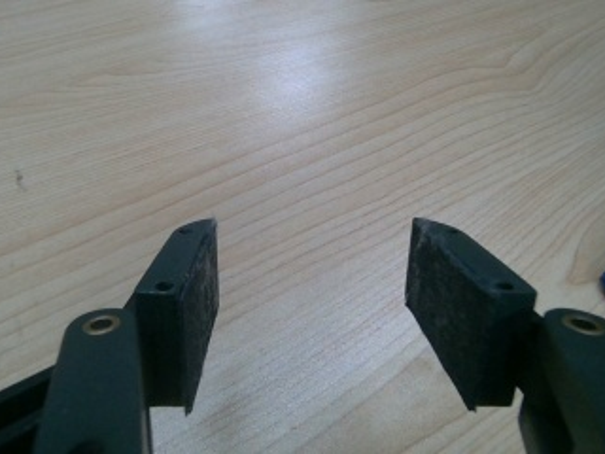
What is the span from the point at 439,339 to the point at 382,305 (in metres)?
0.071

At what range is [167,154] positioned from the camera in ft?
0.664

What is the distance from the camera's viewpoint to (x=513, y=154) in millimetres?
223

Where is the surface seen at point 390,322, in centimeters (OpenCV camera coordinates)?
(3.3, 3.6, 15.9)

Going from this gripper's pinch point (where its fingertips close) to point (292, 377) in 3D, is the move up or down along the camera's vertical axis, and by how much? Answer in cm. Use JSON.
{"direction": "down", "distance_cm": 4.5}

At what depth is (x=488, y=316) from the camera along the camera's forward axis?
0.074m

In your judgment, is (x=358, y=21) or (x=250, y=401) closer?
(x=250, y=401)

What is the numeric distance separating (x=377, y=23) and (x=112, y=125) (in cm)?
19.9

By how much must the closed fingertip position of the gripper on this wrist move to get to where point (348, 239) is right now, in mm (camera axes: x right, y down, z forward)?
(19, -2, 67)

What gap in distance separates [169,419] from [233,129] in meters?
0.144

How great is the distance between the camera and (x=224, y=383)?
0.139 meters

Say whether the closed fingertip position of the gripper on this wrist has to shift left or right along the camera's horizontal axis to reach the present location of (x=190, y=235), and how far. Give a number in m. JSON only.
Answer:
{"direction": "left", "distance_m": 0.026}

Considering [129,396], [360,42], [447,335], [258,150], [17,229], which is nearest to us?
[129,396]

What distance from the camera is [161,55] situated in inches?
9.98

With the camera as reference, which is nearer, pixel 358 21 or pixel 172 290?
pixel 172 290

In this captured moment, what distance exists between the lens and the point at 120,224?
17.5 centimetres

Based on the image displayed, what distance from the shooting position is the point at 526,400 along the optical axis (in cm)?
7.3

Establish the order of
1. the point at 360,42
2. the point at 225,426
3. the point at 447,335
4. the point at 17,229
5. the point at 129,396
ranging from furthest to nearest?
the point at 360,42
the point at 17,229
the point at 225,426
the point at 447,335
the point at 129,396

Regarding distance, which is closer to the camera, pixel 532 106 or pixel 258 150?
pixel 258 150

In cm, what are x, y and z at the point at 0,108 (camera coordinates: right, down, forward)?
(-16.7, -6.5, 21.3)

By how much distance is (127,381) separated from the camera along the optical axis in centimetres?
5.3

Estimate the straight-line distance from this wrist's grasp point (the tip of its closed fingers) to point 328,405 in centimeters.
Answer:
5.8

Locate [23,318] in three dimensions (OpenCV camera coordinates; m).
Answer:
(-0.105, 0.035, 0.145)

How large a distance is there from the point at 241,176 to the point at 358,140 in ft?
0.219

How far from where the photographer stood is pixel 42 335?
0.467 feet

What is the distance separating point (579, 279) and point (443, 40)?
0.186m
